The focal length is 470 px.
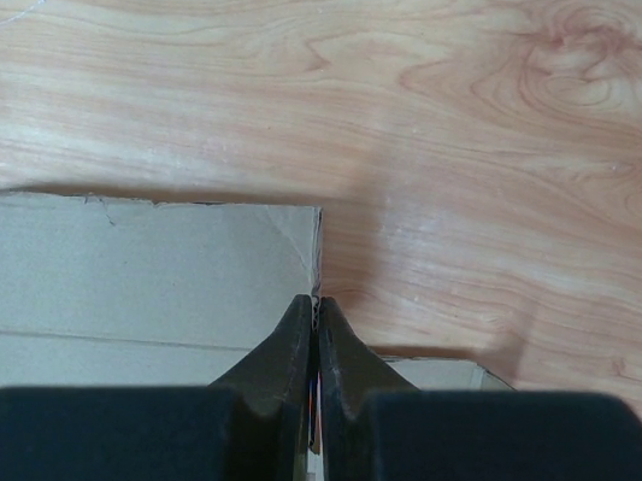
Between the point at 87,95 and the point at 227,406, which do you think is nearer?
the point at 227,406

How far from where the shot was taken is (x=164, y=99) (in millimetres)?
161

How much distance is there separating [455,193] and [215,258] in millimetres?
93

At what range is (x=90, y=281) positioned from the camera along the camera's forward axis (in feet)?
0.62

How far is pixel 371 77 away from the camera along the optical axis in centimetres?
15.9

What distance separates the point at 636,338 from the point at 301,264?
138 millimetres

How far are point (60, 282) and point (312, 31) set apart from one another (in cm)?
13.8

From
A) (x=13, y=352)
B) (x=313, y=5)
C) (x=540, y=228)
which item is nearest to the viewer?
(x=313, y=5)

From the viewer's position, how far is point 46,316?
0.19 meters

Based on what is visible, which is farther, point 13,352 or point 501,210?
point 13,352

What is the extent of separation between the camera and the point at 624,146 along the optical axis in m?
0.16

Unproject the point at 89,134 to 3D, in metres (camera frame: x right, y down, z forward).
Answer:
(-0.082, -0.038, 0.165)

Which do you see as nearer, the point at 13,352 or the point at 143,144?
the point at 143,144

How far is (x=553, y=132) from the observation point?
0.16 meters

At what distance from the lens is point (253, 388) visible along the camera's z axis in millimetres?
80

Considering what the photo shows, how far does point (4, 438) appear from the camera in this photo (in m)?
0.04

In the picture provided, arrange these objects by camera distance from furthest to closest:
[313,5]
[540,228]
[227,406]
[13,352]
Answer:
1. [13,352]
2. [540,228]
3. [313,5]
4. [227,406]

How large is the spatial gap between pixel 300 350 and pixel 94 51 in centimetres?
12.7

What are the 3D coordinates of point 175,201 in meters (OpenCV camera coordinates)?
(-0.054, -0.014, 0.172)

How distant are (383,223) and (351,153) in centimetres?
2.8

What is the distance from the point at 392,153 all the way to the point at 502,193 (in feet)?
0.14

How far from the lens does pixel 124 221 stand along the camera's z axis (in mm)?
177

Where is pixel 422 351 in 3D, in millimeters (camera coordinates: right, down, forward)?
(41, 45, 189)
